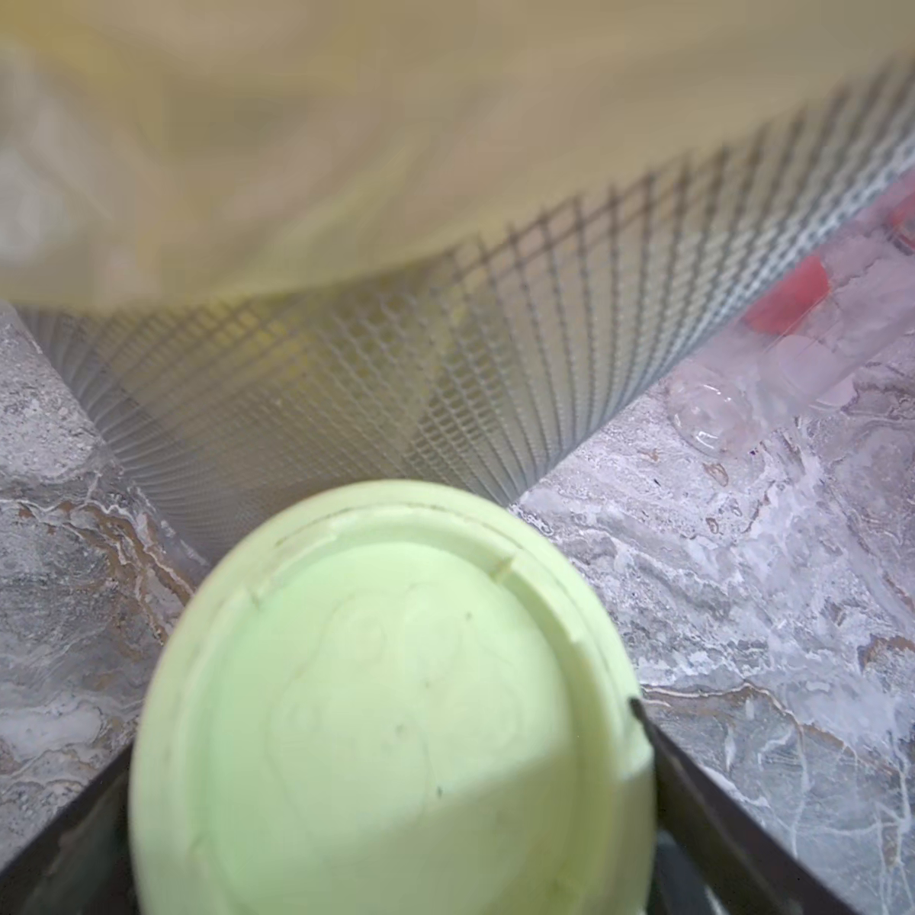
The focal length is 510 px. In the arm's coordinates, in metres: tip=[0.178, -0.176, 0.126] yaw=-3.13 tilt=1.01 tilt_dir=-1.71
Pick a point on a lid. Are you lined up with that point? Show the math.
Lid: at (386, 696)
Where the gripper would land if lowered straight down: (400, 740)
Gap right in the image: about -0.008 m
Gap up in the image: about 0.004 m
Image right, in the arm's axes = (cos(yaw), sin(yaw)) = (cos(-3.13), sin(-3.13)) = (-1.000, -0.012)
Image up, in the arm's axes = (-sin(yaw), cos(yaw)) = (0.012, -1.000)
Move = gap right * image right + gap up * image up = -0.008 * (-1.000, -0.012) + 0.004 * (0.012, -1.000) = (0.008, -0.004) m
Goal = tip + move = (0.178, -0.176) + (0.008, -0.004) = (0.186, -0.180) m
Distance to move = sqrt(0.008^2 + (-0.004)^2) = 0.009 m
Lined up (within 0.02 m)? 0.009 < 0.02, so yes
